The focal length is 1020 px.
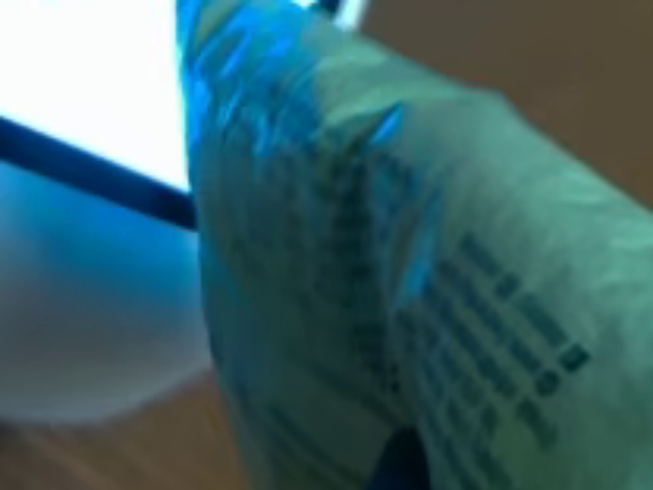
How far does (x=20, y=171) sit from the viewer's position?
0.541ft

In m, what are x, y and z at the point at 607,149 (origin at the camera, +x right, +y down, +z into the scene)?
(0.086, -0.029, 0.304)

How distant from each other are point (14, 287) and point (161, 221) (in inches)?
0.95

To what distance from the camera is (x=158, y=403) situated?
0.807ft

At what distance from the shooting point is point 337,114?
10.3cm

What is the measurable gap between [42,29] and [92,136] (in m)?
0.018

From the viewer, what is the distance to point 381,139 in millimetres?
97

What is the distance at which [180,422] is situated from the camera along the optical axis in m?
0.249

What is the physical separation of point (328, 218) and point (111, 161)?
79 millimetres

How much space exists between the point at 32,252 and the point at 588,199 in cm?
11.0

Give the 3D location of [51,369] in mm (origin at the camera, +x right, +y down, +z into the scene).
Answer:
(-47, 21, 197)

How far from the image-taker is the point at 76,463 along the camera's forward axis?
0.230 meters

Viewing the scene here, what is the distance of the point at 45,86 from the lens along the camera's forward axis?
0.165 m

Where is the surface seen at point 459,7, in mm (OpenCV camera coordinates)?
(38, -69, 289)

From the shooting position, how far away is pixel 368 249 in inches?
3.85

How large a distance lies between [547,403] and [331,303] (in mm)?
37

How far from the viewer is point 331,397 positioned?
0.362ft
